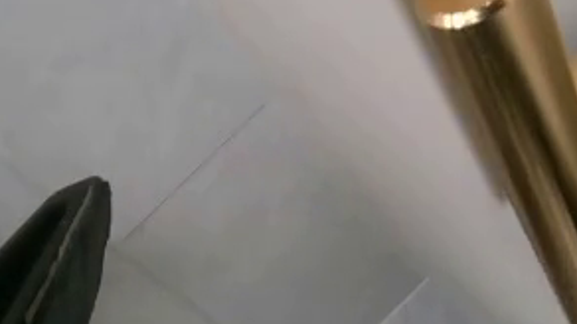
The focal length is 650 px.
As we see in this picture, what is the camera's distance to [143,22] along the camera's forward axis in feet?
1.602

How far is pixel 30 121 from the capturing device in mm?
486

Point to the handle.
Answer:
(548, 176)

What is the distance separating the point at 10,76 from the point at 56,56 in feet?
0.112

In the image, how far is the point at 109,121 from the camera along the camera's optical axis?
0.510 m

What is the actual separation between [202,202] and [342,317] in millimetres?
281

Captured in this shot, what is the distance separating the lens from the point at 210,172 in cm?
59.8

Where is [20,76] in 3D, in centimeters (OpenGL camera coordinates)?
(-18.9, 6.0, -46.9)

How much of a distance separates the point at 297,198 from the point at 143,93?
0.215m

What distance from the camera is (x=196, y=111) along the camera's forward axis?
54.3 cm

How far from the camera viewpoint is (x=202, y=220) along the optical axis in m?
0.632

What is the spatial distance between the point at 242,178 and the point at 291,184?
0.058m

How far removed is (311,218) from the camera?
0.691 meters

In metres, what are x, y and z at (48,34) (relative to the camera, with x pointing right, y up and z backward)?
(-0.167, 0.088, -0.465)

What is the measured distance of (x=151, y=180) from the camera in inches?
21.85
